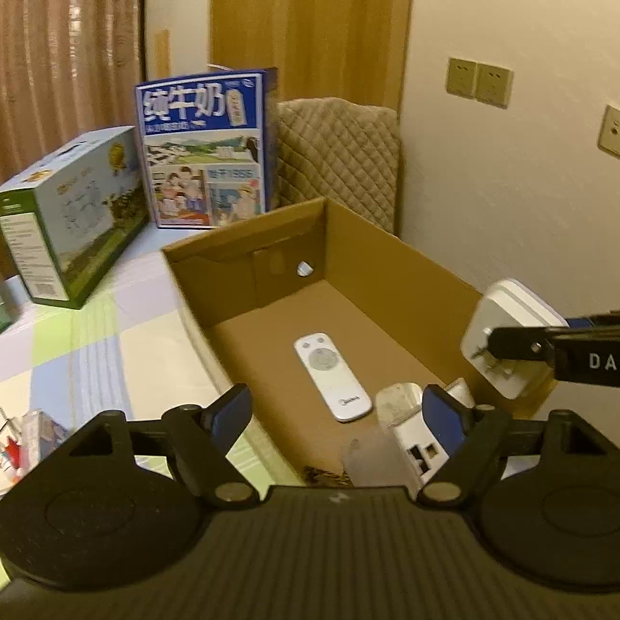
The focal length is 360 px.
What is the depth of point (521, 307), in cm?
19.3
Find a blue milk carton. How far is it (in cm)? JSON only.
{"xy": [205, 148], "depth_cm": 50.9}
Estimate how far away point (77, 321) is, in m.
0.417
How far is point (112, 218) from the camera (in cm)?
50.2
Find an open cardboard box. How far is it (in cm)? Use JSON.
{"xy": [386, 257], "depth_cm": 38.4}
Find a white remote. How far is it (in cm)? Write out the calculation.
Location: (331, 377)
Edge pixels: (316, 386), (349, 367)
Apparent size = sqrt((349 - 316)^2 + (386 - 367)^2) = 38 px
Actual size ≈ 4.1 cm
Distance = focal length * actual size / apparent size = 360 * 4.1 / 38 = 38.8 cm
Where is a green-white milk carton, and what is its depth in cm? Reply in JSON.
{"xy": [67, 214], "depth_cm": 38.0}
